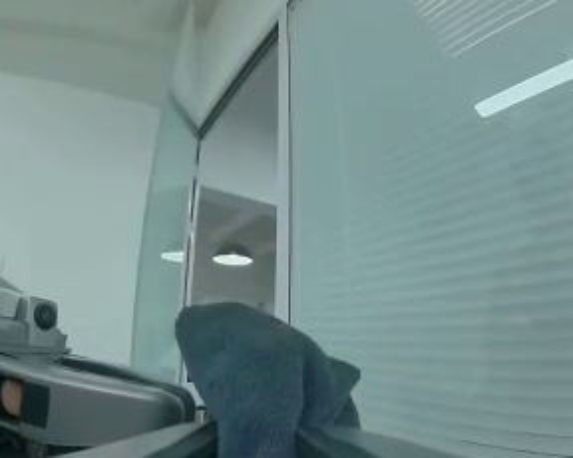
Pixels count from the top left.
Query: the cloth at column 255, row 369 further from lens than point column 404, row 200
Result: no
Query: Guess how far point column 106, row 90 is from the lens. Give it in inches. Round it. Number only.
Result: 62
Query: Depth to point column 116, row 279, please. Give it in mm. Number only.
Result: 1362
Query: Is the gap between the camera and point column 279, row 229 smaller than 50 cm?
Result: no
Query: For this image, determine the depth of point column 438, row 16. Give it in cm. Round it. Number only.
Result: 48
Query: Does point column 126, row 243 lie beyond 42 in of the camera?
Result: yes
